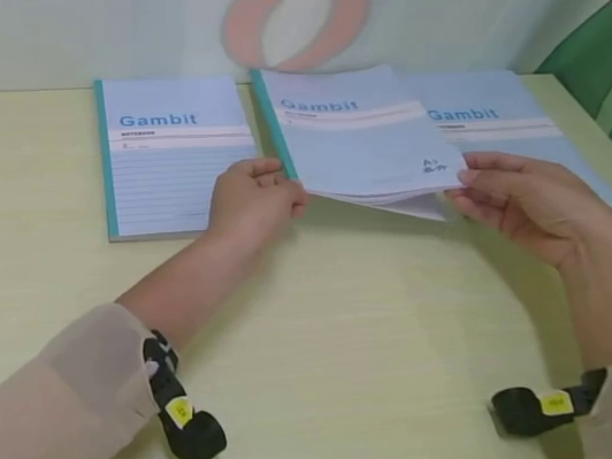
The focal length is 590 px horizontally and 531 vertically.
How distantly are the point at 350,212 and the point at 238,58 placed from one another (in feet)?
0.669

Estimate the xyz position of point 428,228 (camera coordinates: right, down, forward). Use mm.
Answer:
(101, -3, 558)

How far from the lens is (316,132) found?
1.747ft

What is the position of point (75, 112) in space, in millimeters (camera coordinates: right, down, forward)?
(-221, -125, 541)

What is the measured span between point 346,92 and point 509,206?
0.197 meters

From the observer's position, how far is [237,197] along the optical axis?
40.1 centimetres

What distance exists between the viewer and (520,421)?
0.444 m

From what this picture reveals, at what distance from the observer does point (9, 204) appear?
462 mm

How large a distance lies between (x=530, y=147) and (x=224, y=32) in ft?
1.045

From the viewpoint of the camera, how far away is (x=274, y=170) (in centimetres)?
48.3

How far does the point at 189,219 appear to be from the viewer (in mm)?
494

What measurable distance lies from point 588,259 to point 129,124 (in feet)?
1.207

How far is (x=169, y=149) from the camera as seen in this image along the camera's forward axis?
0.525 metres

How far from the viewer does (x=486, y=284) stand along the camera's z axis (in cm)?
53.7

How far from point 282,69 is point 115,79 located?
174 mm

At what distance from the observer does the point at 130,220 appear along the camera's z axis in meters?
0.473

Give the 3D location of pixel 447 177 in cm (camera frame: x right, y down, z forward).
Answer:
(10.6, -4.6, 50.5)
